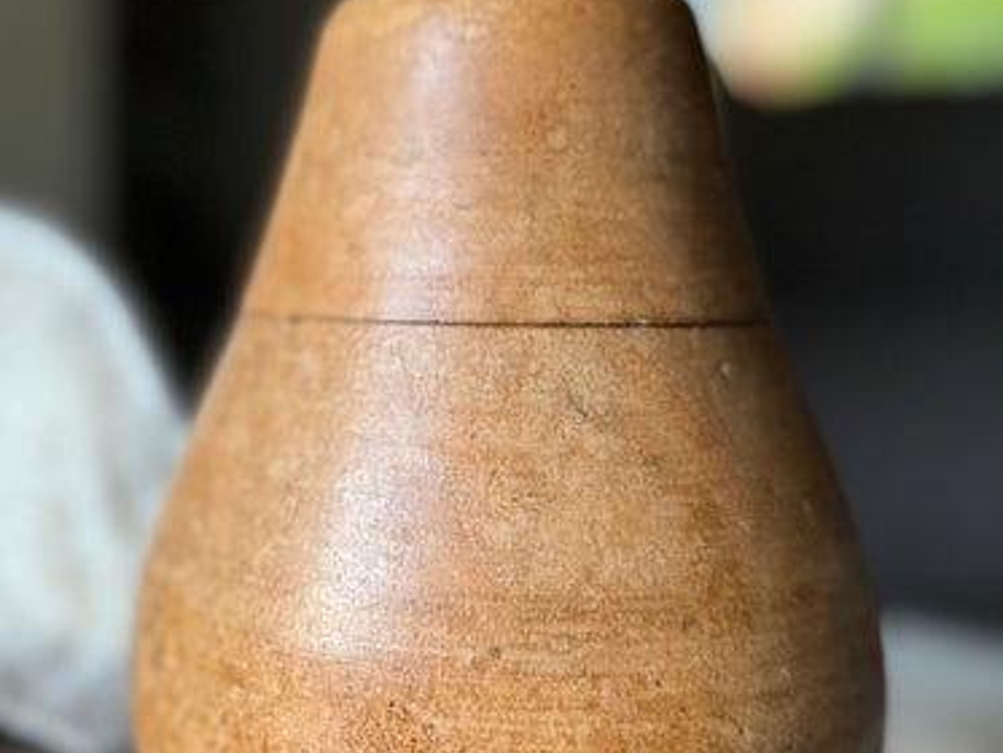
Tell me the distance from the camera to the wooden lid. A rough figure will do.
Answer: 316 mm
